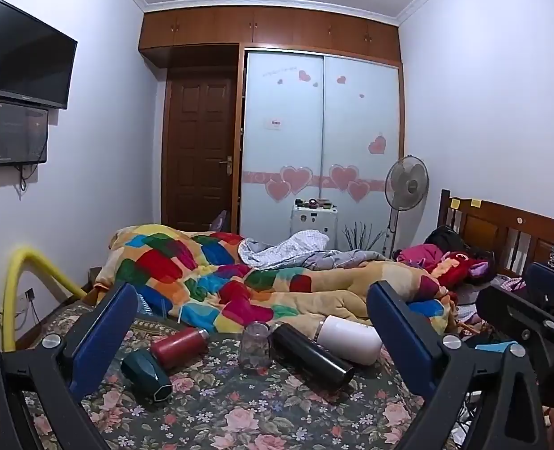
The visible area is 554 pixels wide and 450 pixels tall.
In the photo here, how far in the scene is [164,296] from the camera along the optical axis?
0.83 metres

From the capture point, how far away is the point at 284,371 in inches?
19.97

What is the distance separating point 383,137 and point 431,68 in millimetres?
833

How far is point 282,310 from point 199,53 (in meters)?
2.58

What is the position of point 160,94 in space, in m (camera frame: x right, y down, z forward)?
(-1.353, -1.522, 2.741)

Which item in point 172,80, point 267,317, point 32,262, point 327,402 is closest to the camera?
point 327,402

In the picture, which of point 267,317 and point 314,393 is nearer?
point 314,393

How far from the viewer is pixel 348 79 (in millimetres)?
2243

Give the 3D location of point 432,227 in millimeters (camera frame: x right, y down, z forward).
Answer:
(1234, 39, 1930)

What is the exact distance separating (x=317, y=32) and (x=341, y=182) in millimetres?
1465

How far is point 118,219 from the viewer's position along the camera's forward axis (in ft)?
7.09

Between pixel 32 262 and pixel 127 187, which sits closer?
pixel 32 262

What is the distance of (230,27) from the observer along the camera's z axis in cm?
205.3

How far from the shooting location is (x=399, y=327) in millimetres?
85

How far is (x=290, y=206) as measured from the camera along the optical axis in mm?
2472

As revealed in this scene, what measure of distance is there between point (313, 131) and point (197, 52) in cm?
142.6

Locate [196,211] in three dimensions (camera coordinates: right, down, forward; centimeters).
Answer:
(-92.6, -15.2, 306.1)

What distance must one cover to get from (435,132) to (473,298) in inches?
54.16

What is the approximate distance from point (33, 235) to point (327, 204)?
2109 mm

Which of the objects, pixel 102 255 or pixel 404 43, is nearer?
pixel 102 255

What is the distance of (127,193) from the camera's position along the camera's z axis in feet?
7.54

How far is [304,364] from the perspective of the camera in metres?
0.48

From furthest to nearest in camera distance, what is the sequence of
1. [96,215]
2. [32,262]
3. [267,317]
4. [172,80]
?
[172,80] → [96,215] → [32,262] → [267,317]
